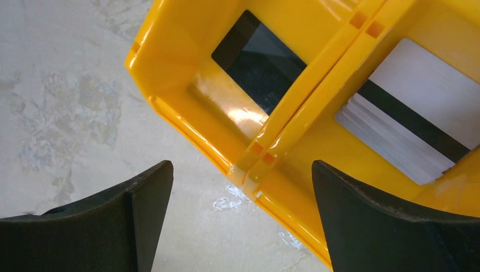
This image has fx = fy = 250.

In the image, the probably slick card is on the right.
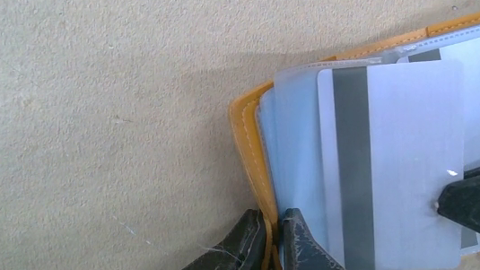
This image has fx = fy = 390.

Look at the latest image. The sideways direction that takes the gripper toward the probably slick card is right.
